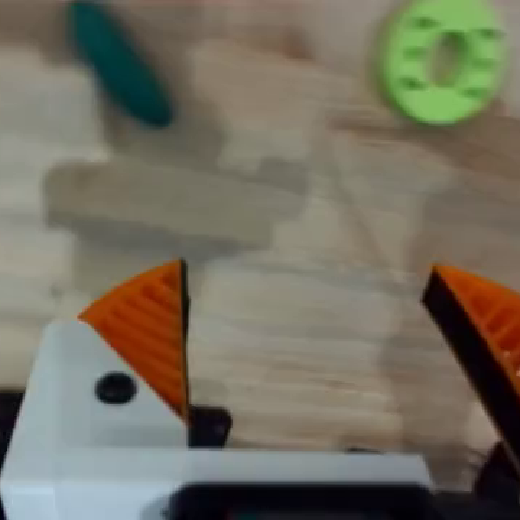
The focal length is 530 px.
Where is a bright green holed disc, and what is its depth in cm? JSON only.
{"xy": [442, 59], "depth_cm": 38.8}
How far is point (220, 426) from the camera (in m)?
0.448
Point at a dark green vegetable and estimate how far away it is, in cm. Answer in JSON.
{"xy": [117, 62], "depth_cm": 32.2}
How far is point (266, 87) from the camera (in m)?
0.373
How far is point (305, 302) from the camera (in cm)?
43.4
